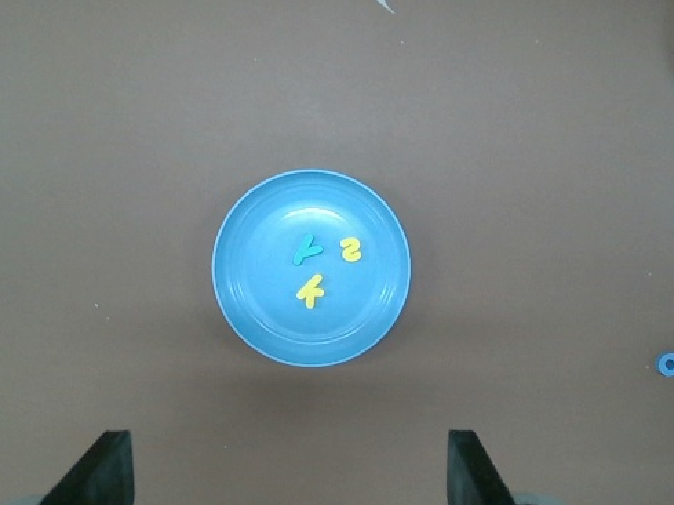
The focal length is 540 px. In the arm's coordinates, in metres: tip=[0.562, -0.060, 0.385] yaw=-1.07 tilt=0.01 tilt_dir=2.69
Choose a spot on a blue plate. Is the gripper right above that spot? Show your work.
Blue plate: at (310, 265)
Going straight down, the gripper lands at: (319, 266)
Error right in the image ≈ -0.009 m
Error up in the image ≈ 0.000 m
Image right, in the arm's axes = (cos(yaw), sin(yaw)) = (cos(-1.07), sin(-1.07)) = (0.480, -0.877)
Image up, in the arm's axes = (-sin(yaw), cos(yaw)) = (0.877, 0.480)
Move = error right × image right + error up × image up = -0.009 × (0.480, -0.877) + 0.000 × (0.877, 0.480) = (-0.004, 0.008) m
Target = tip + move = (0.562, -0.060) + (-0.004, 0.008) = (0.558, -0.052) m
Length of the move = √((-0.004)² + 0.008²) = 0.009 m
Lined up (within 0.02 m)? 0.009 < 0.02, so yes
